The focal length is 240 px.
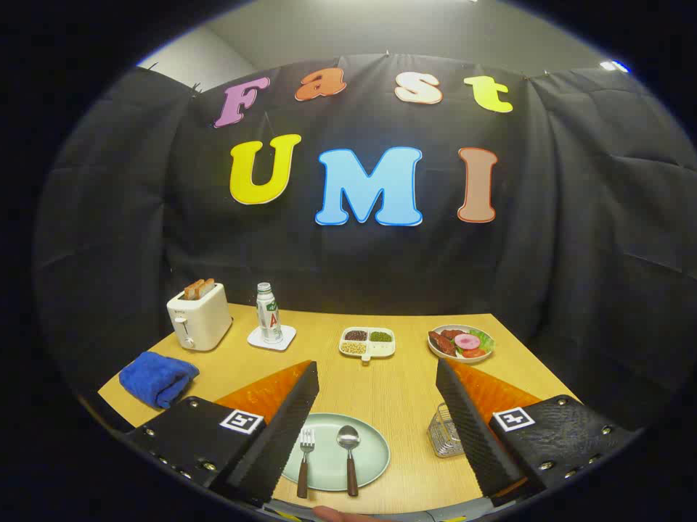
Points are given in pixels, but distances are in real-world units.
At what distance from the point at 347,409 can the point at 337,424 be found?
0.214 ft

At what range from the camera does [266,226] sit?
877 millimetres

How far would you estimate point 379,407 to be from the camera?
0.396 meters

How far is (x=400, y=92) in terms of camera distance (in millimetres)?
711

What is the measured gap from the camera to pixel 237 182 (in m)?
0.873

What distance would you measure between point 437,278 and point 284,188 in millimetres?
679

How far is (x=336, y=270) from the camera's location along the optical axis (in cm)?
85.8

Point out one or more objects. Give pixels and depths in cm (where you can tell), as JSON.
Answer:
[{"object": "wire cutlery holder", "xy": [444, 433]}, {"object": "blue cloth", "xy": [158, 378]}, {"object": "pale green plate", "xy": [368, 454]}, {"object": "bottle", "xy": [267, 312], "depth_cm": 63.8}, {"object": "white toaster", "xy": [199, 317], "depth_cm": 56.4}, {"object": "fork", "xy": [306, 448]}]

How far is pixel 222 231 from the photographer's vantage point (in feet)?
3.019

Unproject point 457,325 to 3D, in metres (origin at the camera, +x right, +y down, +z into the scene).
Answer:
(0.350, 0.241, 0.685)

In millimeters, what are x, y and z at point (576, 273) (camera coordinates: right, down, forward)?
(859, 44, 589)

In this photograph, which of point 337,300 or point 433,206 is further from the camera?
point 337,300

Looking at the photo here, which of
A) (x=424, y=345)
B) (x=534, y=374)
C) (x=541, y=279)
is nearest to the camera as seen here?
(x=534, y=374)

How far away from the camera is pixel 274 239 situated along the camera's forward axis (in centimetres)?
88.0

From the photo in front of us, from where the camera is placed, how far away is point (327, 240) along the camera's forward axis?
84.5 cm

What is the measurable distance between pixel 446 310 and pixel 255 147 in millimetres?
1080

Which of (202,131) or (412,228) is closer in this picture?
(412,228)

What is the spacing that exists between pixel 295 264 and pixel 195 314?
428 millimetres
